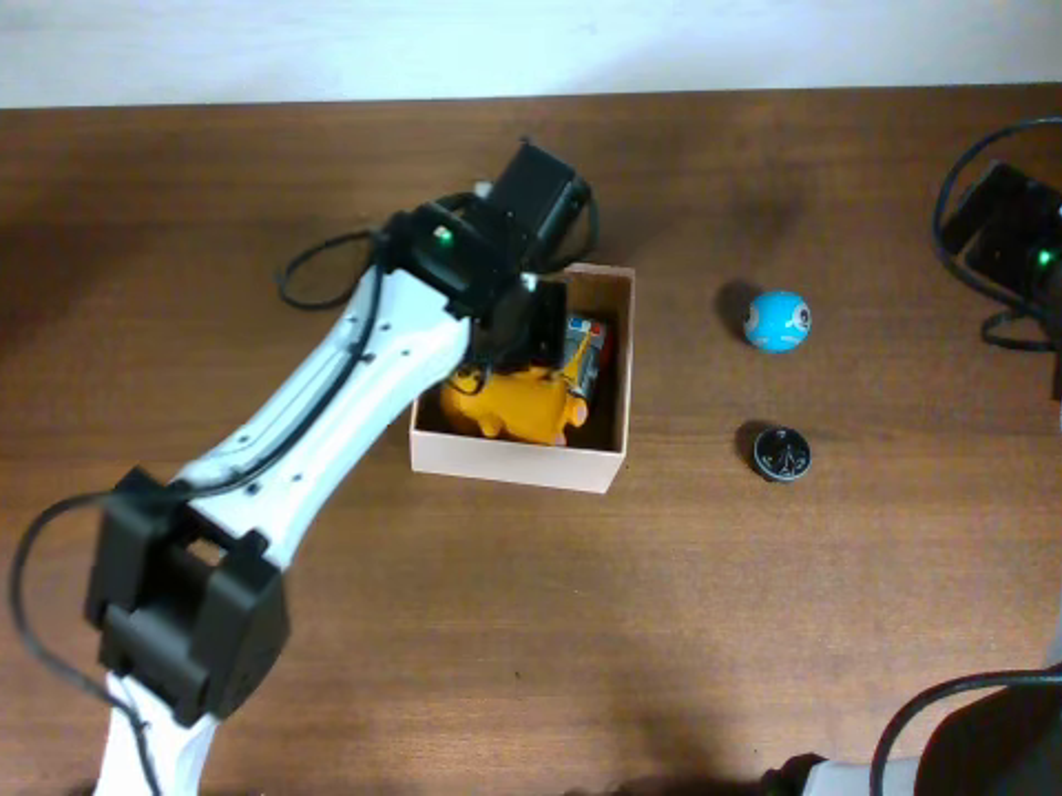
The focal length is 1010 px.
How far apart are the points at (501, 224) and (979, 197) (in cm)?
33.8
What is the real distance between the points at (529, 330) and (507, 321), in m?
0.124
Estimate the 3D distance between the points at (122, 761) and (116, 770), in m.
0.015
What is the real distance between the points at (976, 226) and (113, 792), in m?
0.680
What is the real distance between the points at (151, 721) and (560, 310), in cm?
39.4
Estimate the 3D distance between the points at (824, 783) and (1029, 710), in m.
0.265
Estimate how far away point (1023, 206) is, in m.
0.666
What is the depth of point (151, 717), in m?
0.552
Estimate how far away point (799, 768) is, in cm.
70.8
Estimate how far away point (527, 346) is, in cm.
74.1
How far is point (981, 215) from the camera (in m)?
0.694
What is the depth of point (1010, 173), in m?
0.679
